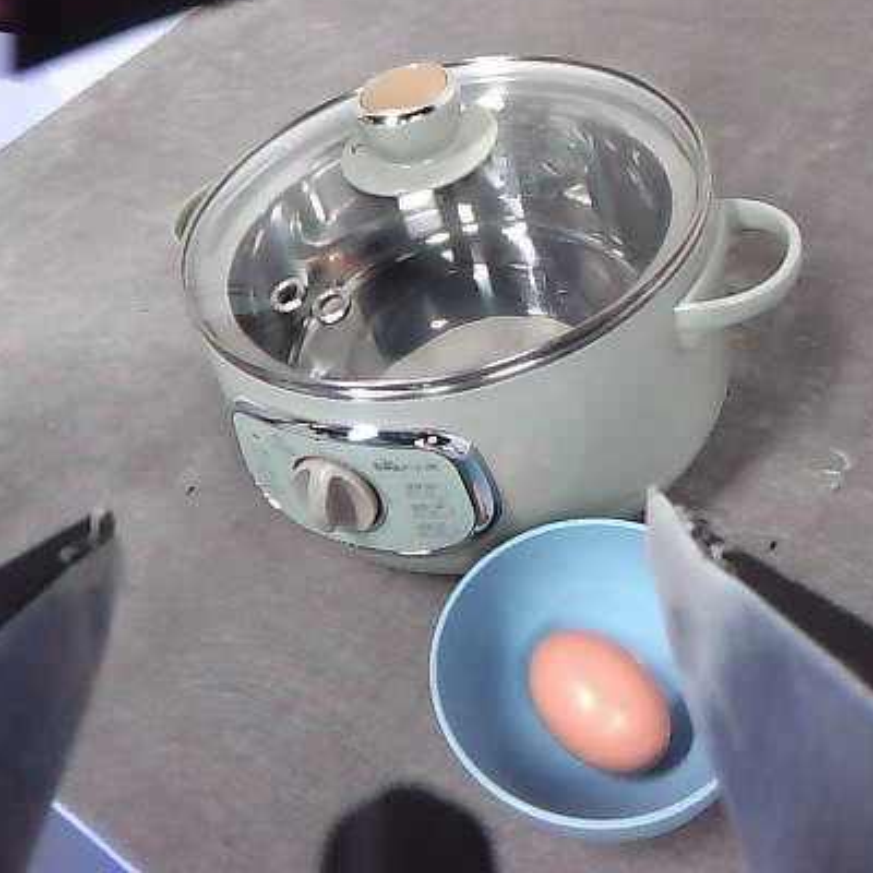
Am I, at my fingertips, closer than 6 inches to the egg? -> no
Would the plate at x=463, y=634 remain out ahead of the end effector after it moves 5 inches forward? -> yes
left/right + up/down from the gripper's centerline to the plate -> right by 1.1 inches, down by 6.7 inches
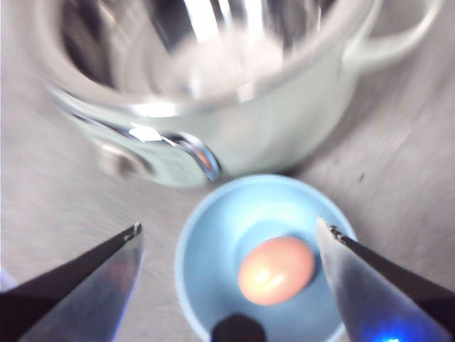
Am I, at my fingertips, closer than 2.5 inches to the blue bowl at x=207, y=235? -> no
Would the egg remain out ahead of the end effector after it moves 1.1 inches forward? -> yes
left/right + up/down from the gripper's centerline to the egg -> right by 1.2 inches, down by 2.8 inches
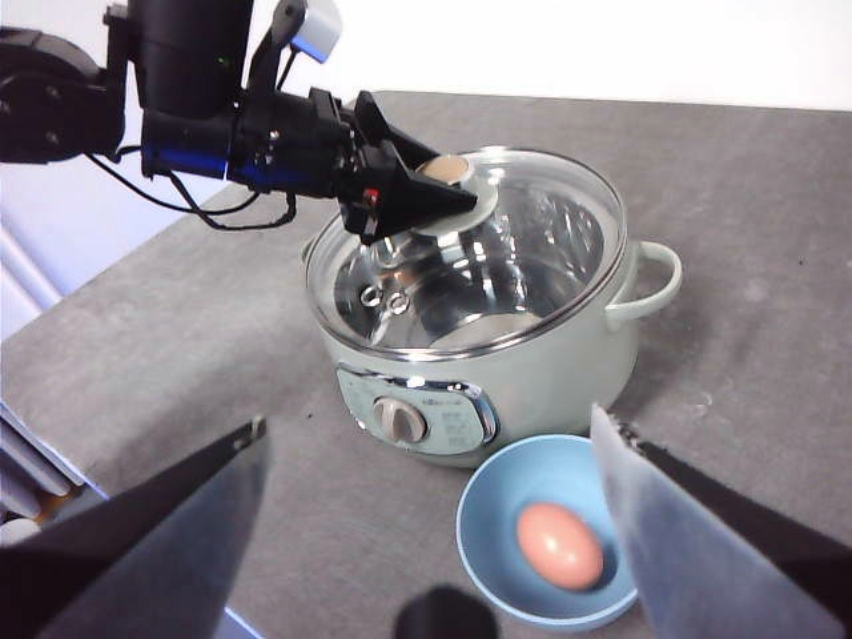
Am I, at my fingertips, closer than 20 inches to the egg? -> yes
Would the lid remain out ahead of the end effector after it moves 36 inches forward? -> no
